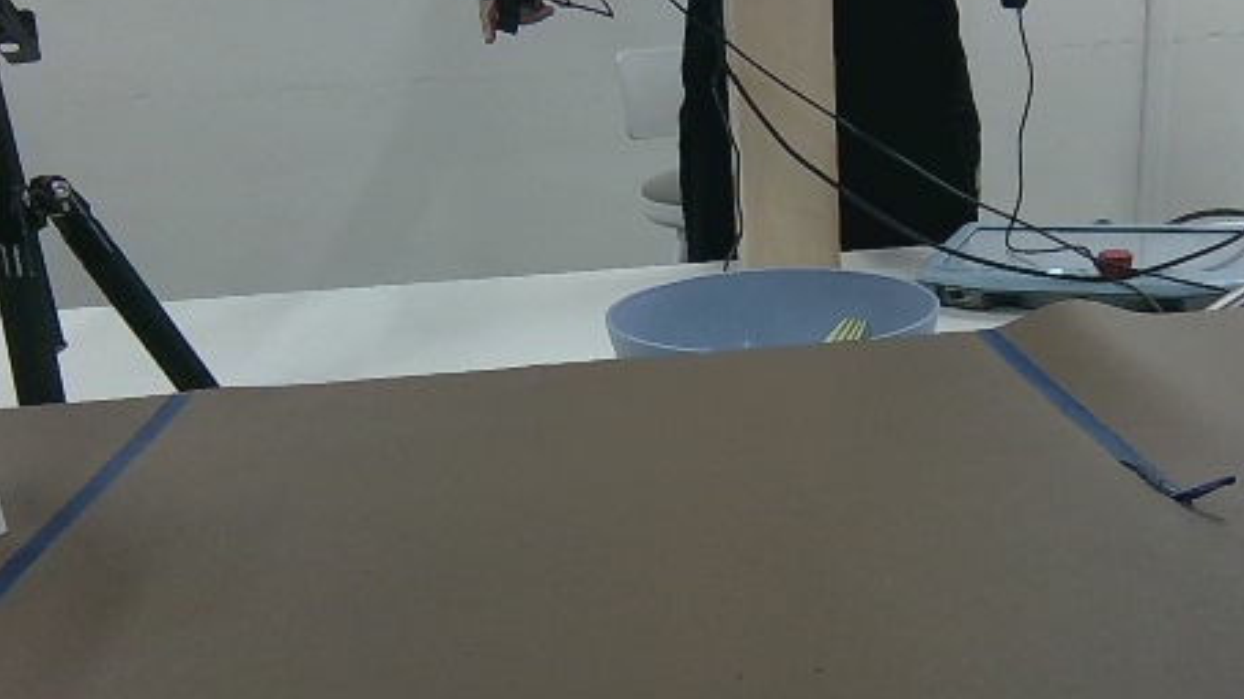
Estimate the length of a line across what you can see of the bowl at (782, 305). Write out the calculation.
Real span ≈ 19.9 cm
Edge pixels: (606, 321), (934, 293)
Apparent span = sqrt((934 - 606)^2 + (321 - 293)^2) = 329 px
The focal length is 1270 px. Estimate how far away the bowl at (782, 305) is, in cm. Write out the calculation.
Distance from the camera = focal length * real span / apparent span = 1270 * 19.9 / 329 = 76.8 cm
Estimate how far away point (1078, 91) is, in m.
2.532
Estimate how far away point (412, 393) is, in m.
0.605
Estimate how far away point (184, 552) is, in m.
0.446
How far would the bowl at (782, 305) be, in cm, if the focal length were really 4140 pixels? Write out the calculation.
Distance from the camera = focal length * real span / apparent span = 4140 * 19.9 / 329 = 250.4 cm
